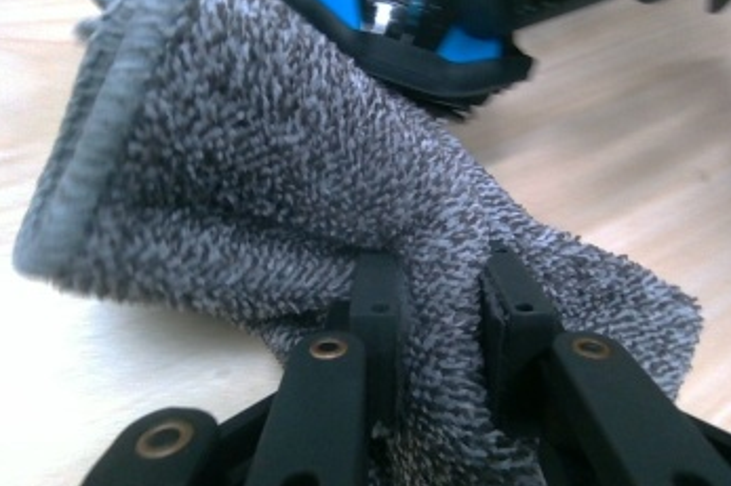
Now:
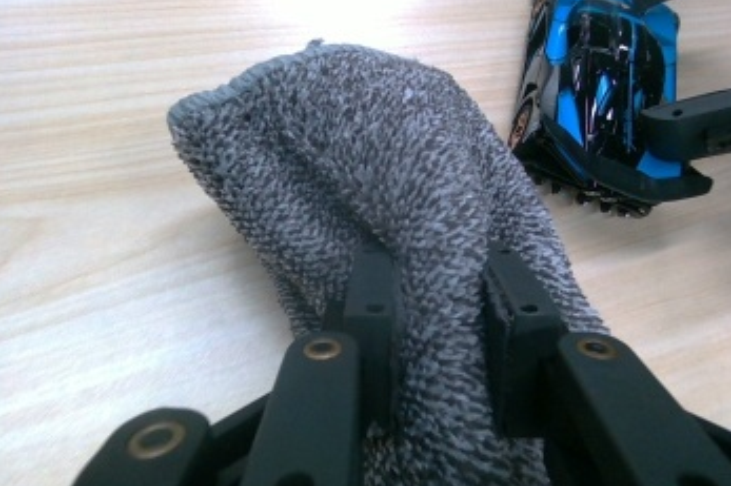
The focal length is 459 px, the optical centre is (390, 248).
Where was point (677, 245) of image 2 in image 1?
[516, 156]
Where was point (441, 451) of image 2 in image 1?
moved
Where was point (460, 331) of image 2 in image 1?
moved
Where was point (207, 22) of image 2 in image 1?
out of view
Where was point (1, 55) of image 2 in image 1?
out of view
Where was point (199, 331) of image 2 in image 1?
out of view
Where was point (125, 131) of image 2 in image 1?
out of view
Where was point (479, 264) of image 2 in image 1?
moved
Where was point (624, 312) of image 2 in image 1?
hidden
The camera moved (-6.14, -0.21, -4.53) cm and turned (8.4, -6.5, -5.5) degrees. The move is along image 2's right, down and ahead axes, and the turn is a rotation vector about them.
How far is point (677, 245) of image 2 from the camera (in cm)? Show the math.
Match in image 1: (516, 156)
Lens distortion: small
Corrected for the turn = (516, 156) rotated by (-8.4, 6.5, 5.5) degrees = (577, 237)
Shift in x = 577 - 677 = -100 px
Pixels from centre = 577 - 390 = 187 px
Depth = (focal length * move right - pixels from centre * move ahead) / shift = (459 * (-6.14) - 187 * (-4.53)) / (-100) = (-2818.26 - (-847.11)) / (-100) = -1971.15 / (-100) = 19.7 cm
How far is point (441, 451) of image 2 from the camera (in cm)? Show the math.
Match in image 1: it moved, so can't triangulate
Depth by eye ≈ 7.8 cm
